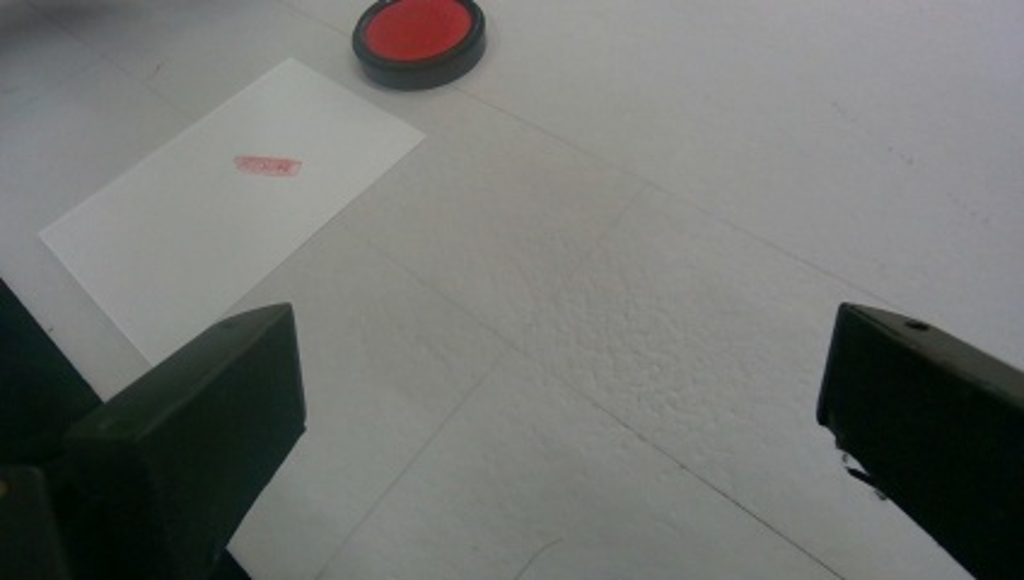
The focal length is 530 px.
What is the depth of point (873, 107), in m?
0.231
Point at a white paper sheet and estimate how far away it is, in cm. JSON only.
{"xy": [167, 245], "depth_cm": 22.5}
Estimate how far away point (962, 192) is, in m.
0.205
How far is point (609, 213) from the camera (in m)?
0.214
